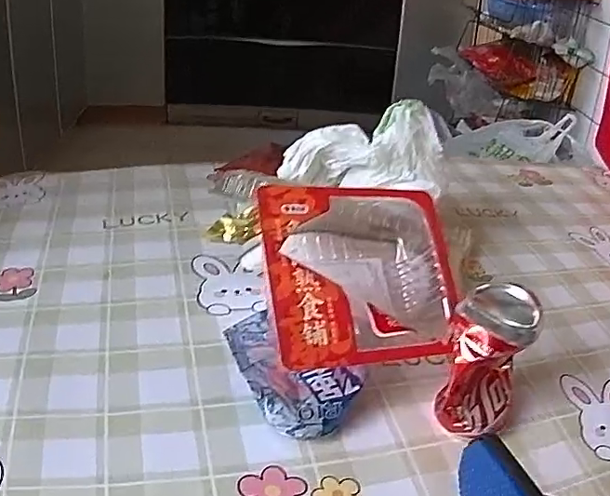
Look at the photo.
[INFO] the crumpled blue-and-white wrapper at x=306, y=397 z-depth: 0.36 meters.
[INFO] the spot at pixel x=556, y=80 z-depth: 1.63 meters.
[INFO] the spot at pixel x=420, y=26 z-depth: 2.07 meters.
[INFO] the spot at pixel x=328, y=107 z-depth: 2.29 meters.
[INFO] the spot at pixel x=234, y=13 z-depth: 2.05 meters.
